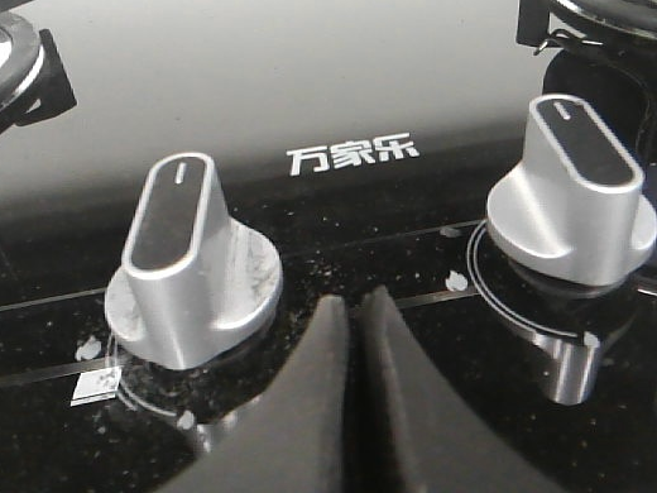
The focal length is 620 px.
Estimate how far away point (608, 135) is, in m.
0.157
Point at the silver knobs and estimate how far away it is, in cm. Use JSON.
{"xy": [190, 258], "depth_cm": 13.0}
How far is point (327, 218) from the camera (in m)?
0.202
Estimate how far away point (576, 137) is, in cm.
15.8
